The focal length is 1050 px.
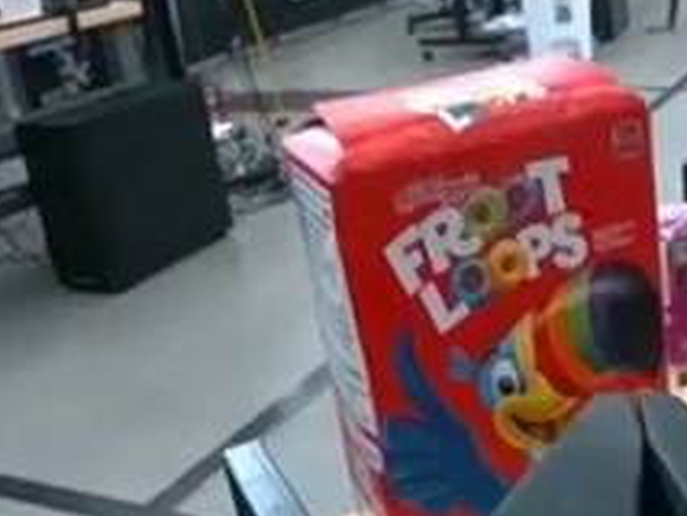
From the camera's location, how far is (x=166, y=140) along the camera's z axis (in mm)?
3588

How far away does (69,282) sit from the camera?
3597 mm

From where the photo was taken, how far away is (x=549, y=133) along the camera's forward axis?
0.22 meters

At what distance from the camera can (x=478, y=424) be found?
231 mm

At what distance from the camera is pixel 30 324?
10.878 ft

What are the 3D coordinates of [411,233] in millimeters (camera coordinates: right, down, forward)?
(15, -5, 216)

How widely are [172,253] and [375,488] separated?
3418 millimetres

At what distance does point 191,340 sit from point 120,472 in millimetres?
651

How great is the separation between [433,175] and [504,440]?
64 millimetres

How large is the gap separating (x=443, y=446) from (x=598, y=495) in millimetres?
155

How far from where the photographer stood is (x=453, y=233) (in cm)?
21.8

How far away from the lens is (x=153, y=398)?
271.6cm

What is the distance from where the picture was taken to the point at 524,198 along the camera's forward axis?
0.725ft

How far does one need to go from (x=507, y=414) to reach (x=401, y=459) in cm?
2.6

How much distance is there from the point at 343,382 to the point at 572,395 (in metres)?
0.05

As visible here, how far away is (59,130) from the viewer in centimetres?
334.2

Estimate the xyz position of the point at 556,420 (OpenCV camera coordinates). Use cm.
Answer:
(4.9, 3.8, 23.7)

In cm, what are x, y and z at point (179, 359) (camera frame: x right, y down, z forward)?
(-41.7, 27.0, 289.6)
